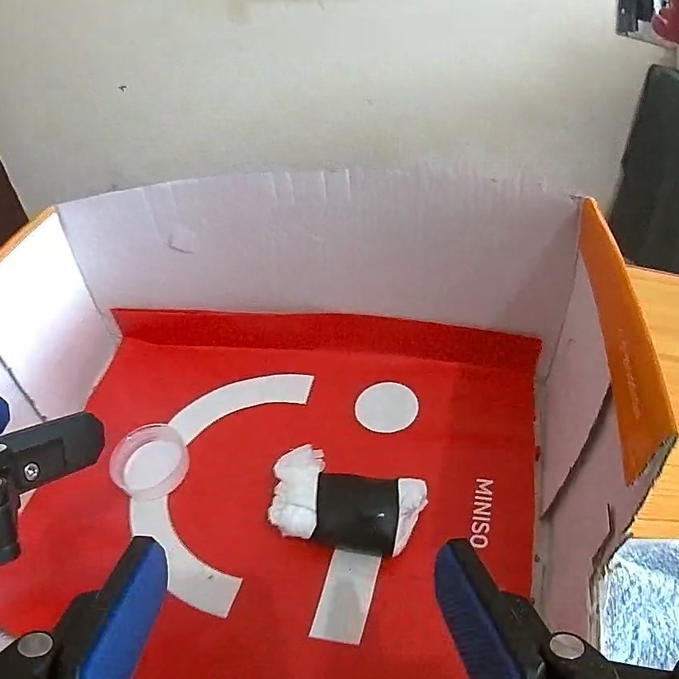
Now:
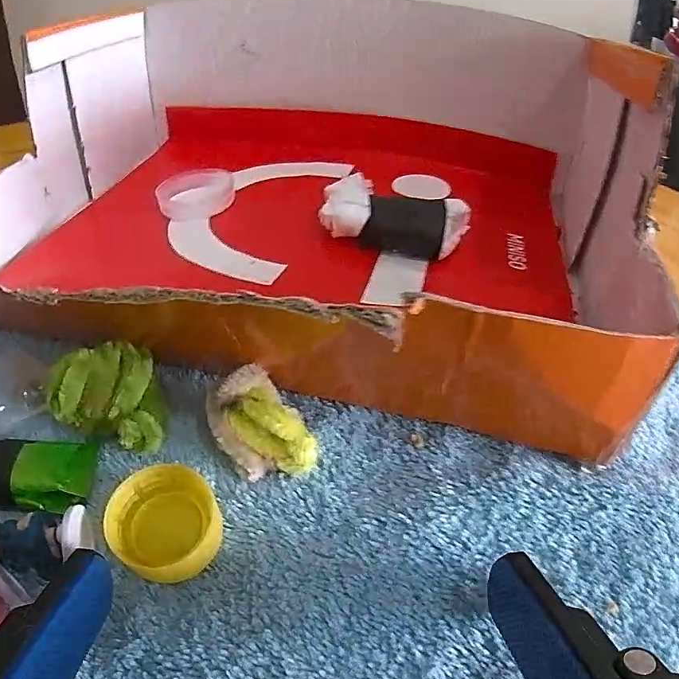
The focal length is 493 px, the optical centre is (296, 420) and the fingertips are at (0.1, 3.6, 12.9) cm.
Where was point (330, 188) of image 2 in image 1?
[280, 470]
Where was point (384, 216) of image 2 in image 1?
[334, 514]
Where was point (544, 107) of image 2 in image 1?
[524, 286]
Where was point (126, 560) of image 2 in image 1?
out of view
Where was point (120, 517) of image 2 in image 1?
out of view
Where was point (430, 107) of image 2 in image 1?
[395, 296]
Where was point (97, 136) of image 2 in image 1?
[44, 379]
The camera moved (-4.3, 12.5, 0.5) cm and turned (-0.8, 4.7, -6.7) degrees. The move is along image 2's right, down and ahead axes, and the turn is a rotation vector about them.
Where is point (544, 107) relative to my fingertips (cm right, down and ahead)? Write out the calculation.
Same point in image 1: (524, 286)
Lens distortion: too large to triangulate
Depth by eye ≈ 21.1 cm
Right of the camera ≈ 14.0 cm
Down from the camera ≈ -17.7 cm
From the fingertips = (right, down, depth) − fingertips = (14.0, -17.7, 21.1) − (0.1, 3.6, 12.9) = (13.9, -21.3, 8.2) cm
Between the fingers? no
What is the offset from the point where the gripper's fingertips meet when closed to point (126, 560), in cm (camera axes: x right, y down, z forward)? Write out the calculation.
Same point in image 1: out of view, so can't triangulate
Depth by eye ≈ 11.3 cm
Right of the camera ≈ -4.2 cm
Down from the camera ≈ 3.5 cm
From the fingertips = (right, down, depth) − fingertips = (-4.2, 3.5, 11.3) − (0.1, 3.6, 12.9) = (-4.3, -0.1, -1.6) cm
Between the fingers? maybe
